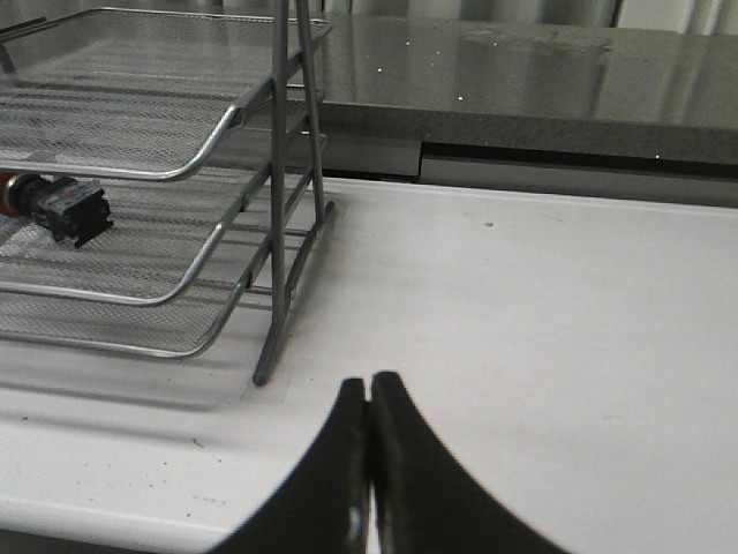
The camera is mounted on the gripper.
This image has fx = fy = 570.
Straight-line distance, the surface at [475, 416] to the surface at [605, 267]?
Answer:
0.249 metres.
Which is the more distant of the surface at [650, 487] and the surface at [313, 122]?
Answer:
The surface at [313, 122].
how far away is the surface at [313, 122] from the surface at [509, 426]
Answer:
0.303 metres.
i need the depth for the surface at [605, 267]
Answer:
0.551 metres.
